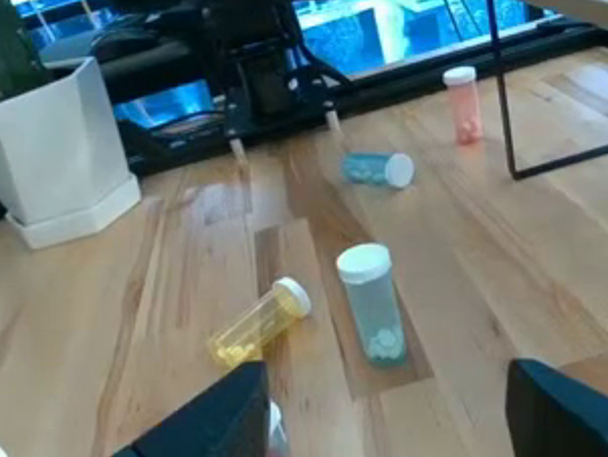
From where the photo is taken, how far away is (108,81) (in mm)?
1049

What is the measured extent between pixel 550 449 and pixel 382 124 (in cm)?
60.3

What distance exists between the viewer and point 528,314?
1.122 feet

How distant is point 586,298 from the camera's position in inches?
13.41

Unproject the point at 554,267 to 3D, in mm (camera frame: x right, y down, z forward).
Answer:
(146, 23, 373)

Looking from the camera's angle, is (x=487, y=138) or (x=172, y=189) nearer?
(x=487, y=138)

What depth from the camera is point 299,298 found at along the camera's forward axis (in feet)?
1.27

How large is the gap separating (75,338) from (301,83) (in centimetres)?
39.5

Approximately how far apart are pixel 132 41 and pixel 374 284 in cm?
89.2

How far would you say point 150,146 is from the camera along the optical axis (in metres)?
0.72

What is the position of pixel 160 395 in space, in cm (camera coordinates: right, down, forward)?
(-8.0, 9.4, 36.9)

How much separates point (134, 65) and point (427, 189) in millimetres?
680

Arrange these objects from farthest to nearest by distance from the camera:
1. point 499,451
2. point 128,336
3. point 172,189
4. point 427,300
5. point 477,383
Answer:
point 172,189
point 128,336
point 427,300
point 477,383
point 499,451

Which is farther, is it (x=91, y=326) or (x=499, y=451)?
(x=91, y=326)

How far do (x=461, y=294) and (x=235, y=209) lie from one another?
10.27 inches

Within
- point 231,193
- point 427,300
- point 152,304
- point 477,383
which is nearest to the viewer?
point 477,383

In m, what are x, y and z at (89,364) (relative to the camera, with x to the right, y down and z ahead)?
(-0.135, 0.087, 0.418)

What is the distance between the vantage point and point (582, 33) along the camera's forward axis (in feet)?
2.34

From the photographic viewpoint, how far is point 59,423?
372 mm

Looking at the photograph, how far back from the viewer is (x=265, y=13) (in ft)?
2.22

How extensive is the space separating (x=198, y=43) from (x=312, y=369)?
2.626ft

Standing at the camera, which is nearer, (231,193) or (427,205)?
(427,205)

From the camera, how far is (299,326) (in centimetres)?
39.2
